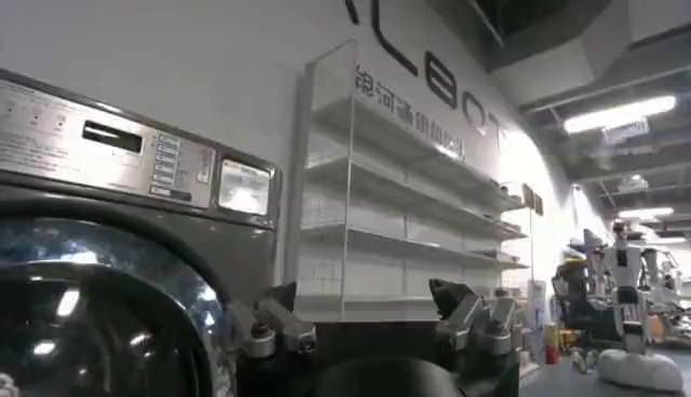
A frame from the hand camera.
Q1. From the camera, how far is the point at 266,267? [centimeters] Number only.
A1. 65.4

Q2. Between the point at 168,289 and the point at 100,237, what's the distance? [centimeters] Number only.
A2. 11.3

Q3. So how far away from us is the point at 100,237 in this picture? [centimeters] Number only.
A3. 46.6

Q4. Depth estimate for the point at 236,84, please. [centimeters] Number only.
A4. 171.3

Q5. Give the depth of the point at 143,105 relative to the camera. [centimeters] Number only.
A5. 138.8

Q6. Check if the point at 50,269 is closer to camera than the point at 168,289. Reply YES or NO.
A6. YES

Q7. how far away is the point at 236,84 from the point at 51,327
[centimeters] Number only.
A7. 148.0

